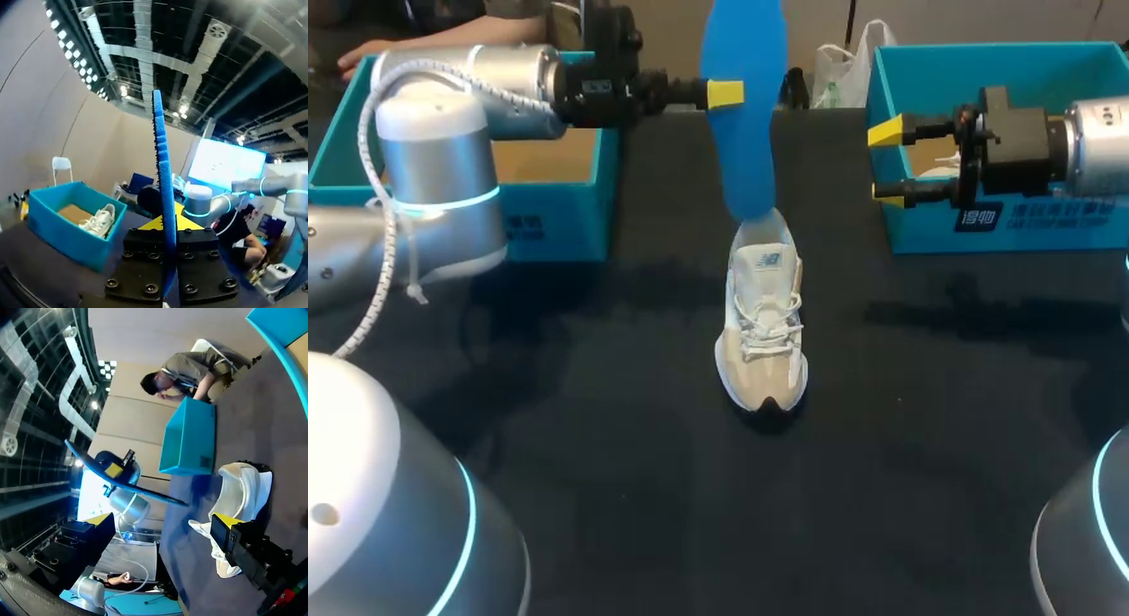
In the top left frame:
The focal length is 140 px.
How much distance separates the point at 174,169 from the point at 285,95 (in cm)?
484.4

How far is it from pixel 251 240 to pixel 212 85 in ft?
18.13

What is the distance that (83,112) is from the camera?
219.9 centimetres

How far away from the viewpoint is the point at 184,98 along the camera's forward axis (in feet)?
20.50

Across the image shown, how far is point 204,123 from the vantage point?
7434 millimetres

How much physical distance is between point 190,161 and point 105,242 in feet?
7.02

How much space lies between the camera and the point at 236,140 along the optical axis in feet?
22.70

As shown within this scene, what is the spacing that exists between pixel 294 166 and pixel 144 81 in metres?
6.70

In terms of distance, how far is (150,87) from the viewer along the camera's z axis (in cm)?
641.0

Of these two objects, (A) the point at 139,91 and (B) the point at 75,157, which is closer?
(B) the point at 75,157

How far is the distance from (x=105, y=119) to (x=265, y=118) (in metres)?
6.34

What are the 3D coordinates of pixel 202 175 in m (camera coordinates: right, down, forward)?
(0.702, 0.324, 1.972)

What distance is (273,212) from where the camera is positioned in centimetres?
204.6

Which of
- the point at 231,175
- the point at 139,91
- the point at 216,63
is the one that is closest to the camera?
the point at 231,175

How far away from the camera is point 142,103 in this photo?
7660 mm

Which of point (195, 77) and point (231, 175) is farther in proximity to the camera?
point (195, 77)

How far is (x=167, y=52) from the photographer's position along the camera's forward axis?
4238 mm

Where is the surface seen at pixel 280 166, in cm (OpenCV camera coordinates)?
(327.9, 29.7, 259.7)

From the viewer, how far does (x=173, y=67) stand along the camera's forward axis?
459.7cm

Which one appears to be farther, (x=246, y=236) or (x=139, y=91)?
(x=139, y=91)

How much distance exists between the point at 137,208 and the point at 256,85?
4.95m

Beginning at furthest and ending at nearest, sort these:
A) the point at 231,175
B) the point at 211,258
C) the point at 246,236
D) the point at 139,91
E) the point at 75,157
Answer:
the point at 139,91, the point at 75,157, the point at 231,175, the point at 246,236, the point at 211,258

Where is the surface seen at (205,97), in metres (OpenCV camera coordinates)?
(2.236, -2.595, 5.702)
